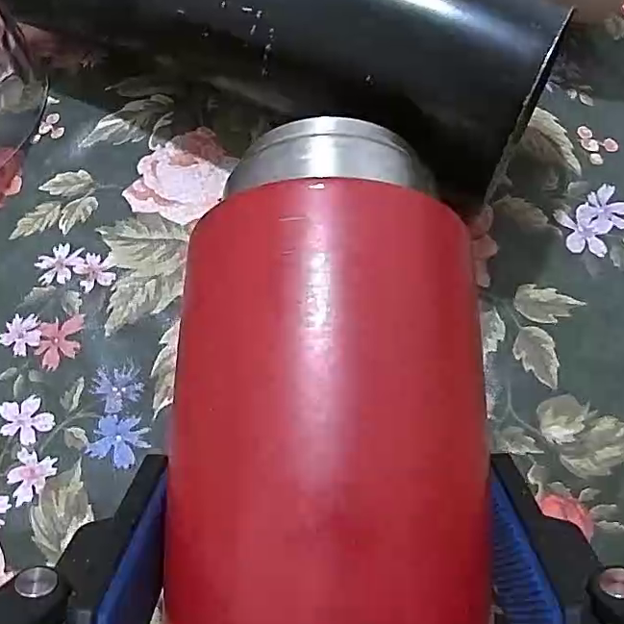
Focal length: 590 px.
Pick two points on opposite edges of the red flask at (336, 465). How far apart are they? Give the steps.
Physical size: about 5.4 cm
Edges: (170, 465), (486, 465)
Size in the image = 486 - 170 = 316 px
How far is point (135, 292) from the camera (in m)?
0.16
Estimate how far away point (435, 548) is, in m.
0.09
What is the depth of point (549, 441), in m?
0.14
